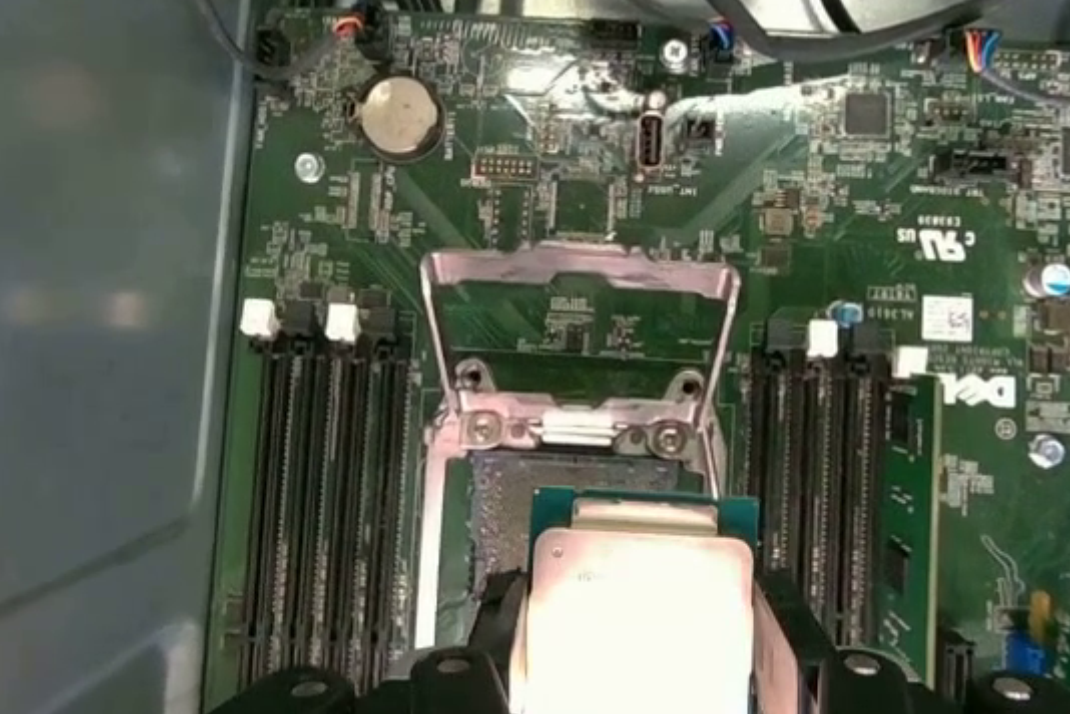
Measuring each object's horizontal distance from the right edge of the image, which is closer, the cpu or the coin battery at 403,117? the cpu
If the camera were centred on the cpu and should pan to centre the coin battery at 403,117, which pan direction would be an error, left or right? right
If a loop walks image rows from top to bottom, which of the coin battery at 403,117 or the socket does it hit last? the socket
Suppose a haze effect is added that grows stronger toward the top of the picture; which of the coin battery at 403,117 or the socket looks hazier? the coin battery
